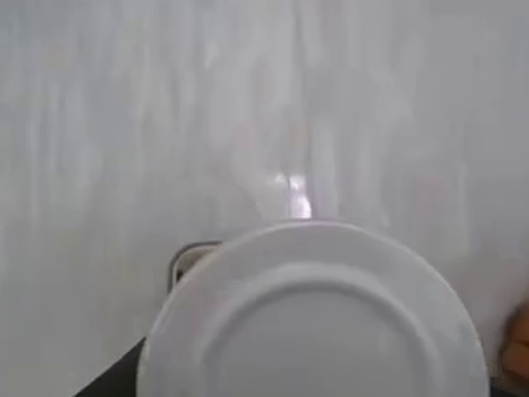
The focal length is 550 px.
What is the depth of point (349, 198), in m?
0.175
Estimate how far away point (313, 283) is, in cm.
7.0
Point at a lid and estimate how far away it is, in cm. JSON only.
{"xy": [313, 389], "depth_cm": 6.9}
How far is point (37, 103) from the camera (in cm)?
17.3
